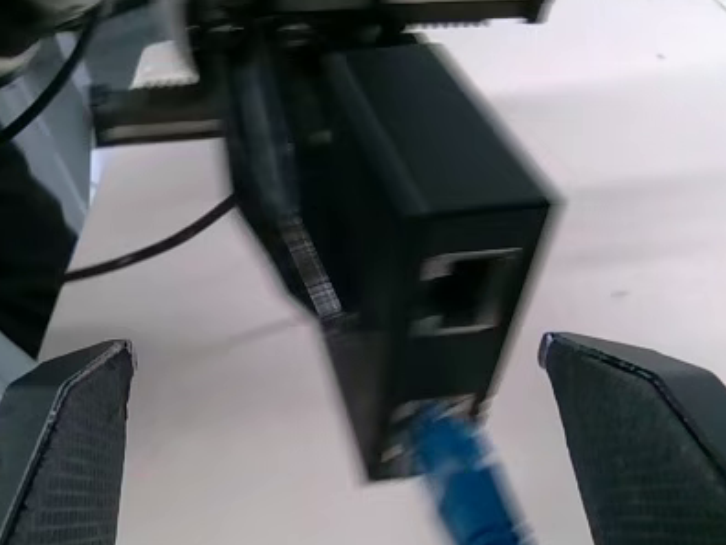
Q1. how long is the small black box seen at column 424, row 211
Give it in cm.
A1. 6 cm

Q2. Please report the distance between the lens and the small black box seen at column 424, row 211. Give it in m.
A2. 0.09 m

